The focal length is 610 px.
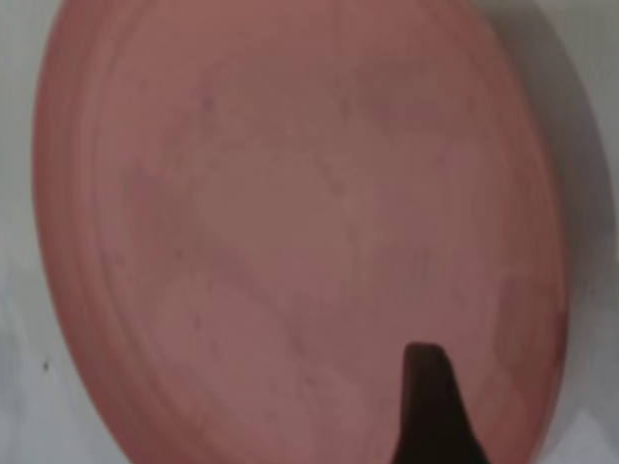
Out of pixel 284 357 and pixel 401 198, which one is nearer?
pixel 401 198

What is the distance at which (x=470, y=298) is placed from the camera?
158mm

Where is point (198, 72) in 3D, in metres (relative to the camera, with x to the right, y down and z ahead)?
(-0.037, -0.053, 0.203)

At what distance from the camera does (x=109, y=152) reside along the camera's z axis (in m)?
0.24

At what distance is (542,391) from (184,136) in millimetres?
140

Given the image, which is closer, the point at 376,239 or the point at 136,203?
the point at 376,239

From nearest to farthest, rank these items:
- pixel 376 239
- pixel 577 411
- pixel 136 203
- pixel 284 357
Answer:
pixel 577 411 → pixel 376 239 → pixel 284 357 → pixel 136 203

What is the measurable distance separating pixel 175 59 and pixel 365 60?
77 millimetres

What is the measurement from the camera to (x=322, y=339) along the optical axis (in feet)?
0.63

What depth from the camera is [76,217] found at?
26.2cm

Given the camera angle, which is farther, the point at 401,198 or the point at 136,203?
the point at 136,203

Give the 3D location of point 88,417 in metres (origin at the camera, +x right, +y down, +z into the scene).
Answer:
(-0.107, 0.090, 0.295)

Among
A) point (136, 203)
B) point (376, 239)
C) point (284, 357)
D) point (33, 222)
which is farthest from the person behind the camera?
point (33, 222)

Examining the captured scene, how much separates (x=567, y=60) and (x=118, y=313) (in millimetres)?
199

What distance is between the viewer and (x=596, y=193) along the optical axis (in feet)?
0.45

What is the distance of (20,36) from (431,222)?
0.692ft

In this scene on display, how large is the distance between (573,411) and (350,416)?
0.224 feet

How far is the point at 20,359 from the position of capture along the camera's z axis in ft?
1.08

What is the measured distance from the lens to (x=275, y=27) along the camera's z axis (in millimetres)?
180

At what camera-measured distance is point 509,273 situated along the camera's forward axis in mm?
151

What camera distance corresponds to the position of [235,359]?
0.22 m

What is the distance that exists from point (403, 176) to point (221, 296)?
0.09 metres

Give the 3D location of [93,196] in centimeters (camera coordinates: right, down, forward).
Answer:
(-9.0, -1.5, 25.3)
